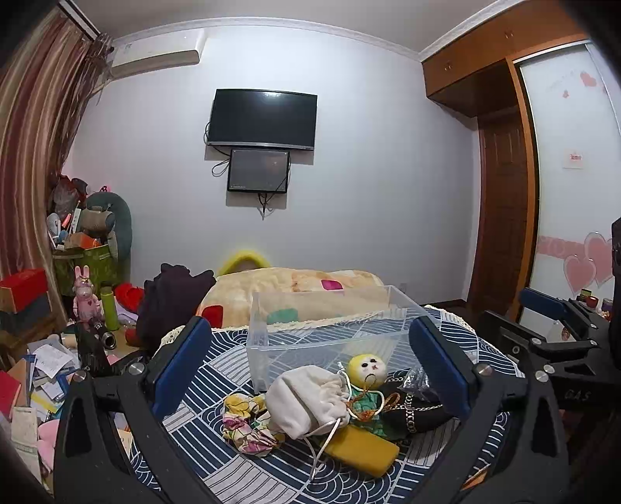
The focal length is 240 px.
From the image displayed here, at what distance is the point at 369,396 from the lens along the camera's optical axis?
0.697 ft

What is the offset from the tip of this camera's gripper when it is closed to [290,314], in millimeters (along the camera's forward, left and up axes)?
(281, 37, -78)

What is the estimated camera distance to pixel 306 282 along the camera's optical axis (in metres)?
0.894

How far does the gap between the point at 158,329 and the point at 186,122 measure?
4.789 feet

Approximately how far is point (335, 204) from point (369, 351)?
151.8 centimetres

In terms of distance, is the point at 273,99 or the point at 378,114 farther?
the point at 378,114

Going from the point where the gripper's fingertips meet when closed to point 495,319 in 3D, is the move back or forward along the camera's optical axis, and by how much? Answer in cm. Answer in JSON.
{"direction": "back", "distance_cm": 1.9}

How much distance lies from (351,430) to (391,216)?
1824mm

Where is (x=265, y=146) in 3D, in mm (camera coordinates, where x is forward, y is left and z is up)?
(1471, 305, 700)

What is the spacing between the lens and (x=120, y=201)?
1.267 m

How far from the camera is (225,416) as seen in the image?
7.62 inches

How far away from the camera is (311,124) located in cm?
151.0

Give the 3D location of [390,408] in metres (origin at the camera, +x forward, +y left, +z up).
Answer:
(0.180, -0.075, -0.149)

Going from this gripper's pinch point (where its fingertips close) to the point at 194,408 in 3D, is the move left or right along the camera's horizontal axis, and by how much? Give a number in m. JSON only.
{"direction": "left", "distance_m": 0.141}

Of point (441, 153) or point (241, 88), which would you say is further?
point (441, 153)

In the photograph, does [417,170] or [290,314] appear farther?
[417,170]

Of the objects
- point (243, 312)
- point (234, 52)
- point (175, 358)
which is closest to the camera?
point (175, 358)

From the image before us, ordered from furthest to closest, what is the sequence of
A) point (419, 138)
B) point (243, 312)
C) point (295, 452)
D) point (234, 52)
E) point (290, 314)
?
point (419, 138)
point (234, 52)
point (243, 312)
point (290, 314)
point (295, 452)

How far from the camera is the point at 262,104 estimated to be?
140.1 cm

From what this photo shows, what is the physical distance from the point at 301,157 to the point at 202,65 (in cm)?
114.6

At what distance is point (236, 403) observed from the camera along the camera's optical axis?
0.216 m

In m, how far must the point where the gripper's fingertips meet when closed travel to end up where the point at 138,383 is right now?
0.096

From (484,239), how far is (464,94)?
141.8cm

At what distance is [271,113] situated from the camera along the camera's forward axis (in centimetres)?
143.0

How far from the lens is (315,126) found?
1518 mm

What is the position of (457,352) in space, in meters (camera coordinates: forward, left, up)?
(0.074, -0.057, -0.040)

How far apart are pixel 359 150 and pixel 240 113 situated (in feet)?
3.013
